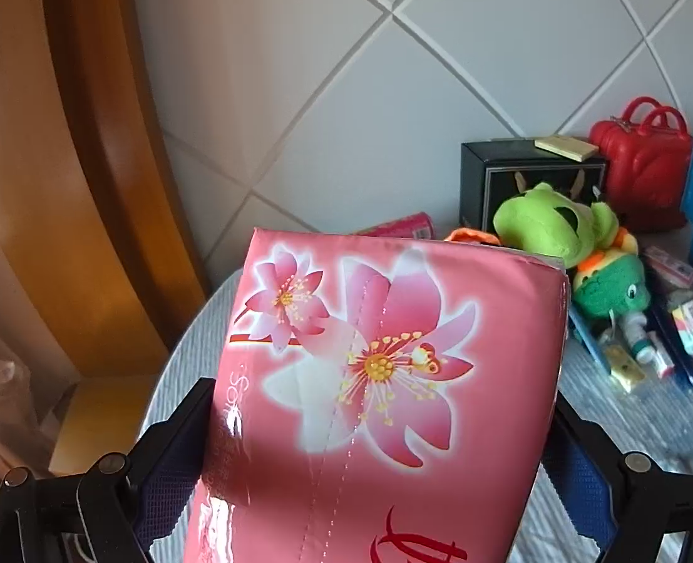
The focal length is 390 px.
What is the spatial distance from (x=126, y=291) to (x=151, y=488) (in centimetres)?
70.9

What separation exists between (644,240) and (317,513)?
0.890m

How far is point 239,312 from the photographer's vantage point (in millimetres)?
102

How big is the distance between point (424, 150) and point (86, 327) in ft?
2.641

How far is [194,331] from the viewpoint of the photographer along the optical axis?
2.044 ft

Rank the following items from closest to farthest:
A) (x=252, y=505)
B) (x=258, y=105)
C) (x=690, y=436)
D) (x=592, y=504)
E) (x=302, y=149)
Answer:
(x=592, y=504)
(x=252, y=505)
(x=690, y=436)
(x=258, y=105)
(x=302, y=149)

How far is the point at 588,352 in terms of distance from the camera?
479mm

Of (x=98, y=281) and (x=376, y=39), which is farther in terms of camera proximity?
(x=98, y=281)

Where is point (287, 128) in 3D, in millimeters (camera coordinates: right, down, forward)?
(-113, -279, 667)

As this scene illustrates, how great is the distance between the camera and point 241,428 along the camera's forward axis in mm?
90

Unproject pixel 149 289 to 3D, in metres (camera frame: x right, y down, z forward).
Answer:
(-0.398, 0.017, 0.709)

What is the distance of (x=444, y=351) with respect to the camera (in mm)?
81

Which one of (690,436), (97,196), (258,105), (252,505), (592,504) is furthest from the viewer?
(258,105)

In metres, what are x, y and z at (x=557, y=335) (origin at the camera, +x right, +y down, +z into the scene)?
(0.046, 0.012, 0.076)

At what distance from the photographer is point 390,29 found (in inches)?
22.31

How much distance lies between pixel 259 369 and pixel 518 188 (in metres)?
0.640

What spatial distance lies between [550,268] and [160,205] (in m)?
0.669

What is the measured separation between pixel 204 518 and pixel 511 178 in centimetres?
66.7

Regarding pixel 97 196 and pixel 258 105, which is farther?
pixel 258 105

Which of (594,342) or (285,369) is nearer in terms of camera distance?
(285,369)

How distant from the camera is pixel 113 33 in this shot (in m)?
0.426

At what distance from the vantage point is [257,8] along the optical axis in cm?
52.5

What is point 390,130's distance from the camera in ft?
2.241
